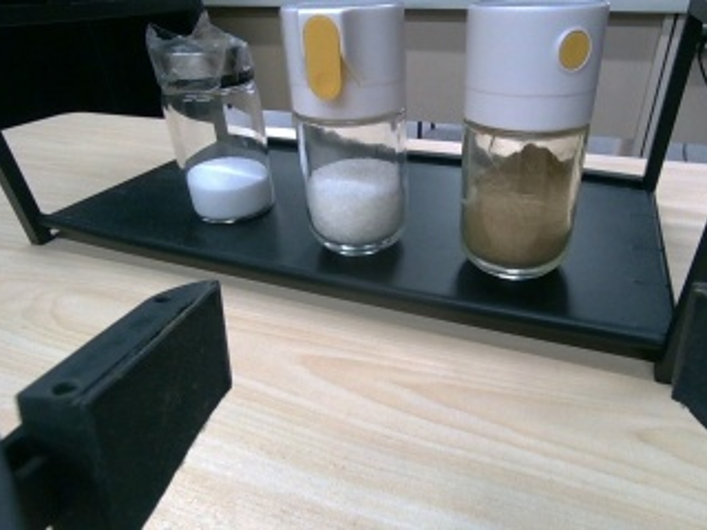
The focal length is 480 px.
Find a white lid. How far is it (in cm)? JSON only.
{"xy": [535, 38], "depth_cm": 18.8}
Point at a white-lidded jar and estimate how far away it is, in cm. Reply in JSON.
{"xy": [343, 36], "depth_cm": 20.3}
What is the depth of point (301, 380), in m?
0.21
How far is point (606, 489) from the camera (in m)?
0.17
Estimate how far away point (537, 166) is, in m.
0.22
